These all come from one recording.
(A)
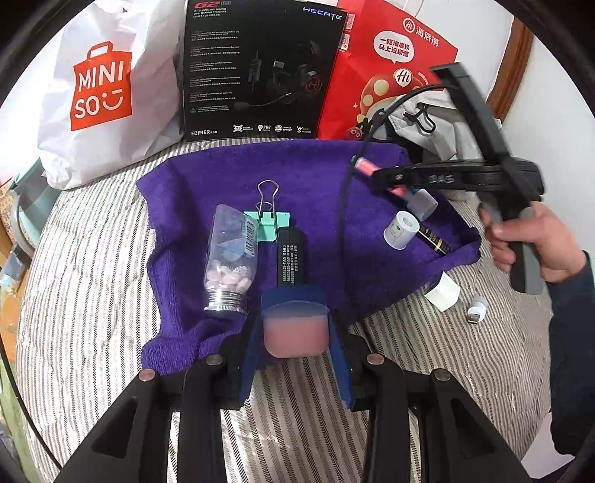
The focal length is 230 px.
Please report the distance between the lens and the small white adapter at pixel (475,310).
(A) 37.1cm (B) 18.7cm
B

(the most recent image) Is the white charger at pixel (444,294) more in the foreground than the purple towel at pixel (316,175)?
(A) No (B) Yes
B

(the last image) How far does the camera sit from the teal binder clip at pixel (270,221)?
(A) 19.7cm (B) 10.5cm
A

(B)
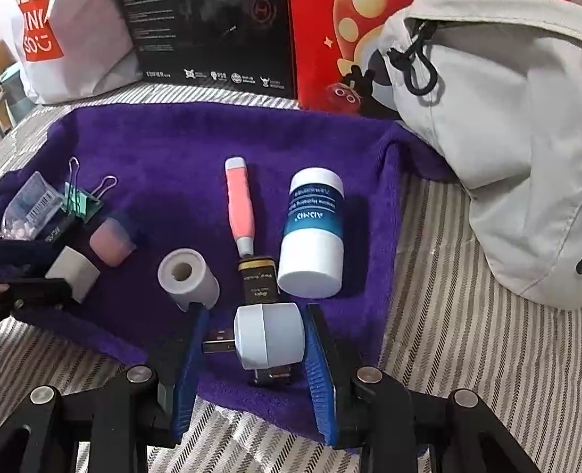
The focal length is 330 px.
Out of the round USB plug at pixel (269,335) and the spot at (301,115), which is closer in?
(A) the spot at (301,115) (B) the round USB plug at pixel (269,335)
B

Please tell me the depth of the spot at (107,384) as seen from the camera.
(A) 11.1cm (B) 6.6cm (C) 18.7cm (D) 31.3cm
B

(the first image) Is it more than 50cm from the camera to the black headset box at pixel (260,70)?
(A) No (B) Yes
A

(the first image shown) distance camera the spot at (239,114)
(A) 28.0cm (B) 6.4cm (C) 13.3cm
A

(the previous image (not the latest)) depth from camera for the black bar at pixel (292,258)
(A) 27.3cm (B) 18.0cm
B

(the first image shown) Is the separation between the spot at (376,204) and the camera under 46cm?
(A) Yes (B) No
A

